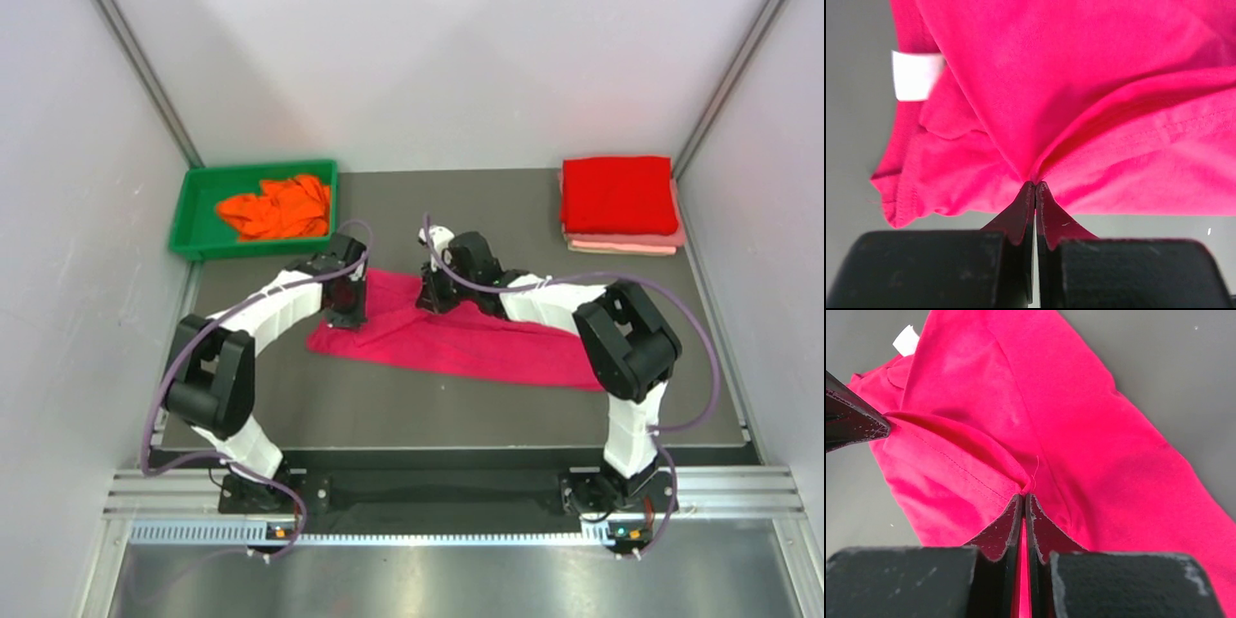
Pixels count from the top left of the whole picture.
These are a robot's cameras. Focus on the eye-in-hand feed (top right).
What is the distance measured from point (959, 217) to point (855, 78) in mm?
123

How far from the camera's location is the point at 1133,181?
0.646 ft

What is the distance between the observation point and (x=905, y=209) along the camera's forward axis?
6.67 inches

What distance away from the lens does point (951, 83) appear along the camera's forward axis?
0.457 feet

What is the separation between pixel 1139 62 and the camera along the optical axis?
14.1 cm

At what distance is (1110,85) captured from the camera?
14.8 centimetres

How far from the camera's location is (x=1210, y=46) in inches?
5.43

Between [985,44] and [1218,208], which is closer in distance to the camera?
[985,44]

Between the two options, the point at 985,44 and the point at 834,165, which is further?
the point at 834,165

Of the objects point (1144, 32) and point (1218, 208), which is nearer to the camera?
point (1144, 32)

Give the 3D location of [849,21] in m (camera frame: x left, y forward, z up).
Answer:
(0.100, 0.135, 0.072)

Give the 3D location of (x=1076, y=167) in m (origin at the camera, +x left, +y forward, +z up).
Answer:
(-0.026, 0.155, -0.008)

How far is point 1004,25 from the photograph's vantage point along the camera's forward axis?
0.425 ft

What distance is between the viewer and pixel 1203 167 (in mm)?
196

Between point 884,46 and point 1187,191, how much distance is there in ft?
0.789

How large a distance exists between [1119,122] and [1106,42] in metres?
0.045

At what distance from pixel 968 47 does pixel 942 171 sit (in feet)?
0.255
